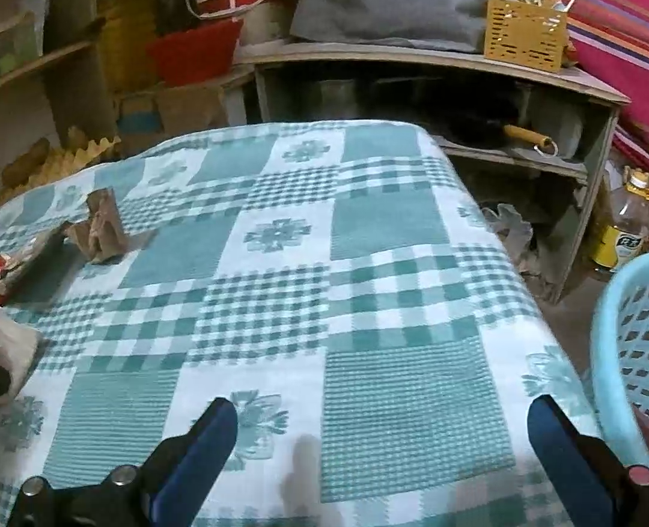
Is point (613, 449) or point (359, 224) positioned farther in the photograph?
point (359, 224)

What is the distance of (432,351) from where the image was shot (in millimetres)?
174

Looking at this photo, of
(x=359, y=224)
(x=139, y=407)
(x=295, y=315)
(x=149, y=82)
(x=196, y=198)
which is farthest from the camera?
(x=149, y=82)

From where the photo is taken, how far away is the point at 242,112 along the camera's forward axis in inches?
28.15

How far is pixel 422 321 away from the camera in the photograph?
7.49 inches

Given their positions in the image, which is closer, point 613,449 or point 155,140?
point 613,449

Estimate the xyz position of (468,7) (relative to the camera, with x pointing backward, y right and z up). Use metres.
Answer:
(-0.563, 0.257, 0.517)

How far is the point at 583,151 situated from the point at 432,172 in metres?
0.547

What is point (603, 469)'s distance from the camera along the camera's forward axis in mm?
56

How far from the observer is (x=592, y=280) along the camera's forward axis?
33.78 inches

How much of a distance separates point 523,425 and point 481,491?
3.6cm

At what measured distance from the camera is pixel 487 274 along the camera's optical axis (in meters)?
0.209

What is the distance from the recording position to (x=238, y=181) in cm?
35.2

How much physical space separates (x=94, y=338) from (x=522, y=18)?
767 mm

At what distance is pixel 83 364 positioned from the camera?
0.193 m

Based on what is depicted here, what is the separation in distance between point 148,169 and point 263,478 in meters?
0.381

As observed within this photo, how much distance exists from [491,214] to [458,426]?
30.58 inches

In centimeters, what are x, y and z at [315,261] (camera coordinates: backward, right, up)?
(-24.2, -0.6, 0.2)

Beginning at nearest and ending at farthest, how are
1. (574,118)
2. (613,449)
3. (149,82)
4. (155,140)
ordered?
(613,449) < (574,118) < (155,140) < (149,82)

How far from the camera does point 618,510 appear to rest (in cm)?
4.4

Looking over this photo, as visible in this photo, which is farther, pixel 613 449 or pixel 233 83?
pixel 233 83

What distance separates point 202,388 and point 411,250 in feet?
0.501

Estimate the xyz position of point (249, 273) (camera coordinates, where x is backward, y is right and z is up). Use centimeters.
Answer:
(-24.0, -5.0, -0.6)
